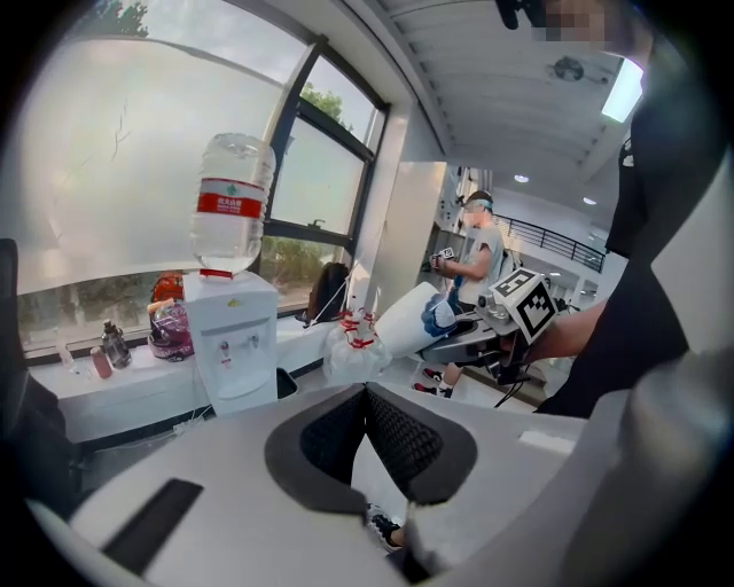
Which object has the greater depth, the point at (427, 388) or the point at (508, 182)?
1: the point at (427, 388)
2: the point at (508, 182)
2

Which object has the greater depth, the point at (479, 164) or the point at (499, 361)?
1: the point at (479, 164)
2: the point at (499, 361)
1

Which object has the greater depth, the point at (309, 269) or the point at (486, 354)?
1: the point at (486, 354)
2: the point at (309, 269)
2

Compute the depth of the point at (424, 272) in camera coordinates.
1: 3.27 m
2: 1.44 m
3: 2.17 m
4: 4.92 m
2

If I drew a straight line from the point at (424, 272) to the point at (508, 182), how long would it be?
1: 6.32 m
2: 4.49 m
1

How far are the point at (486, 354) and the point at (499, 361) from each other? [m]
0.03 m

